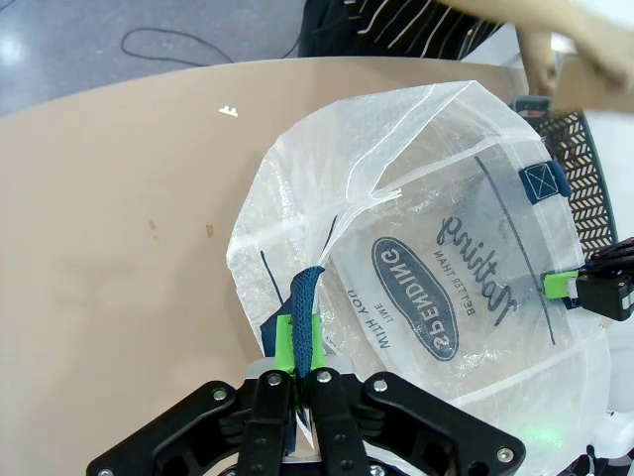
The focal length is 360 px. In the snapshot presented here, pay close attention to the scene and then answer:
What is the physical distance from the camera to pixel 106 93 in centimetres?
32.3

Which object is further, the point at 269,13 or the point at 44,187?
the point at 269,13

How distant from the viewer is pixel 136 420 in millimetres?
305

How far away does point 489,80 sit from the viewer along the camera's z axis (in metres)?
0.528

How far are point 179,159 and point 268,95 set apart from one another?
0.130 meters

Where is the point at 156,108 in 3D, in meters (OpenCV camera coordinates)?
(-0.186, -0.163, 0.343)

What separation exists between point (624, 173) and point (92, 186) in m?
1.468

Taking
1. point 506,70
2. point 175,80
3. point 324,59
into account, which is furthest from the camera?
point 506,70

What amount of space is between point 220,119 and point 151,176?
0.327 feet

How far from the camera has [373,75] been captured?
445mm

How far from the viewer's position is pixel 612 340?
107.2 centimetres

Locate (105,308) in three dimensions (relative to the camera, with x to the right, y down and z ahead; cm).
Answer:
(-21.8, 5.2, 30.9)

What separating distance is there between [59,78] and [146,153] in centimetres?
129.9

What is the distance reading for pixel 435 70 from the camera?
485 mm

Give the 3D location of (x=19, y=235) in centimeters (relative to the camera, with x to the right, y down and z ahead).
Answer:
(-32.0, -2.2, 27.8)

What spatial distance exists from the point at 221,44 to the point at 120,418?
1468 mm

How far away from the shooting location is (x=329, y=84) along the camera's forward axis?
0.420 m

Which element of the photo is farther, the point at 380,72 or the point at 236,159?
the point at 380,72

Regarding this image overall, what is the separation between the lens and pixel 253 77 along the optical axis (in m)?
0.386

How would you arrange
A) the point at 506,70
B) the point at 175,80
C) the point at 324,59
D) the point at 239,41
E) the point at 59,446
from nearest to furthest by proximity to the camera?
the point at 59,446
the point at 175,80
the point at 324,59
the point at 506,70
the point at 239,41

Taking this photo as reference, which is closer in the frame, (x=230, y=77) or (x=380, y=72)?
(x=230, y=77)

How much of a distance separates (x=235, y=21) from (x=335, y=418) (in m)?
1.690

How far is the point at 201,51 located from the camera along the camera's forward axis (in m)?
1.258
